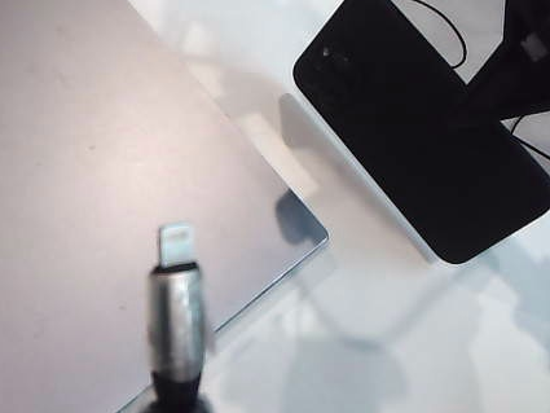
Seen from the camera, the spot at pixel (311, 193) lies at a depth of 36.5 cm.
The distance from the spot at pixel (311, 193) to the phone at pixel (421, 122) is 7.7 cm.
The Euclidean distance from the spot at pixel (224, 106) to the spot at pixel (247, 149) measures 4.8 cm.
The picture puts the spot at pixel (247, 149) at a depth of 33.4 cm.
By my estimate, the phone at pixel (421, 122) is 33.5 cm from the camera.
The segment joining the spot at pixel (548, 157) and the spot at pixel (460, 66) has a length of 34.3 cm.
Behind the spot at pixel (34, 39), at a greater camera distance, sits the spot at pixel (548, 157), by 135.3 cm.
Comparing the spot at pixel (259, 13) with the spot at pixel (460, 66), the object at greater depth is the spot at pixel (460, 66).
